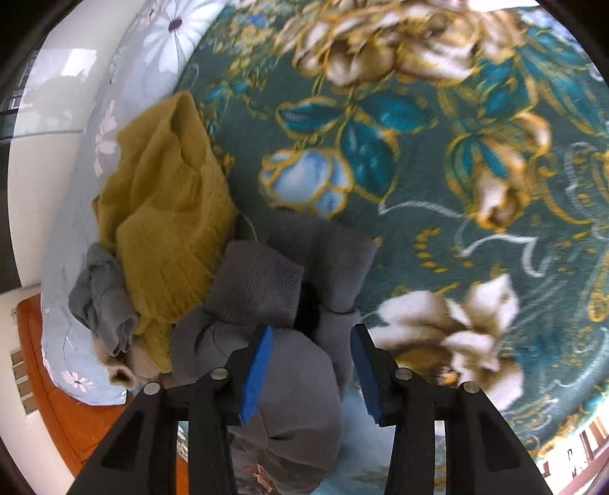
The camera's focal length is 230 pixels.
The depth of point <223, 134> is 20.7 centimetres.
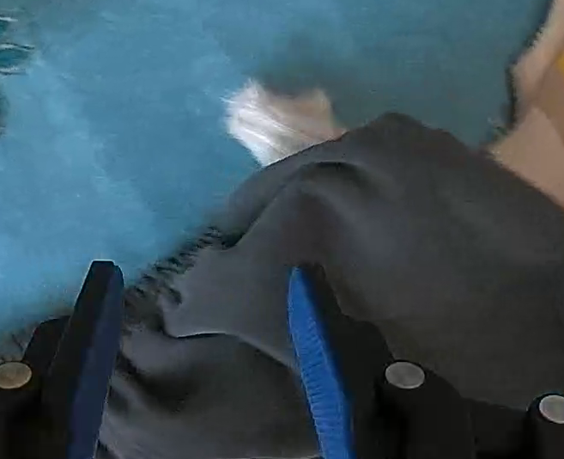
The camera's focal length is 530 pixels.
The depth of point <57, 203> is 24.6 centimetres.
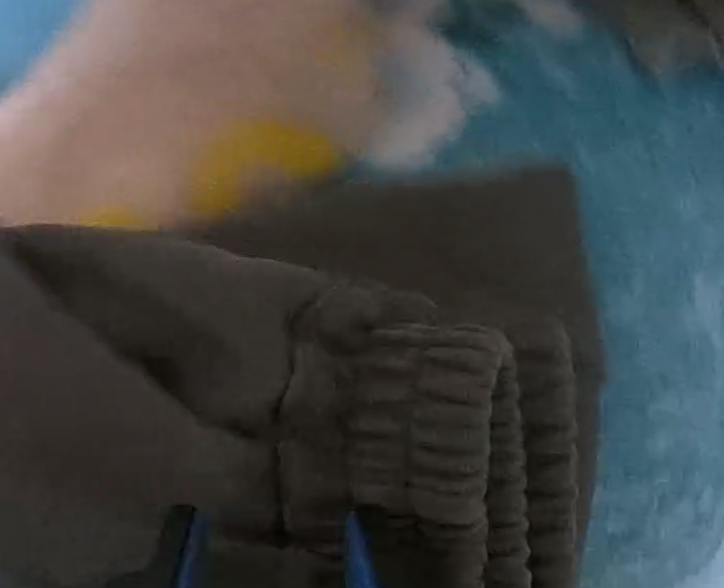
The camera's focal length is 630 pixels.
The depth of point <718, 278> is 18.3 centimetres.
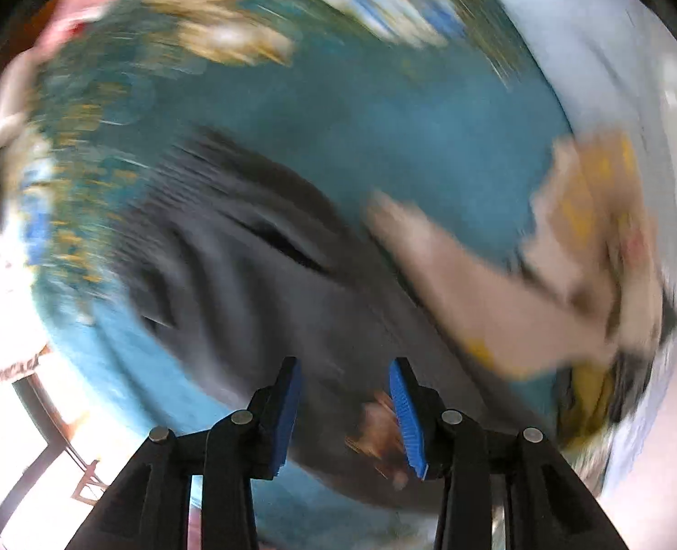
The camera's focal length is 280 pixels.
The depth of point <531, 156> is 29.0 centimetres.
